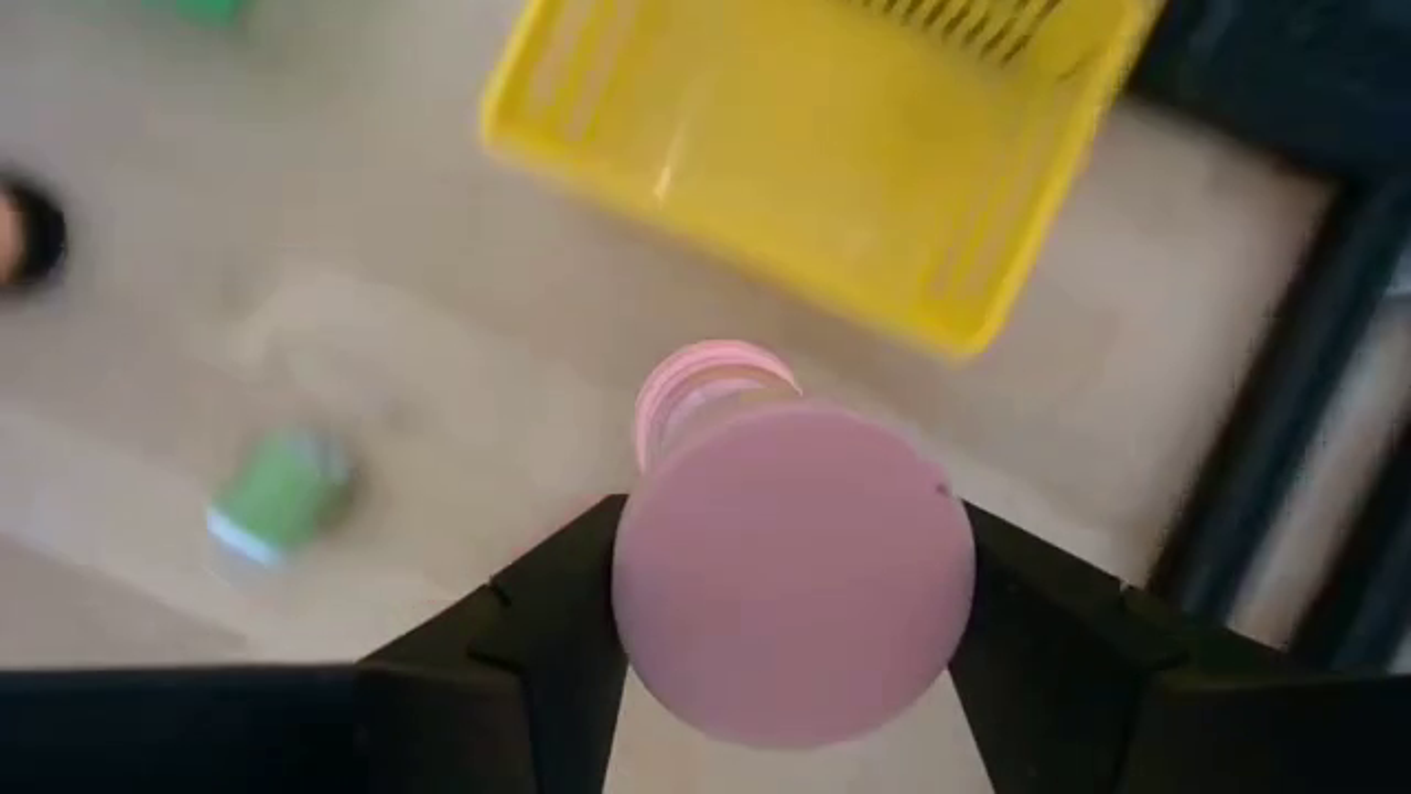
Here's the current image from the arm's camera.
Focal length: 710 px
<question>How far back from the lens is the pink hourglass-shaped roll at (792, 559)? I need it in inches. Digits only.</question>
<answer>3</answer>
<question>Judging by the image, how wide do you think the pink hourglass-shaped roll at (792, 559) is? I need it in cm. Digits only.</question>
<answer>4</answer>
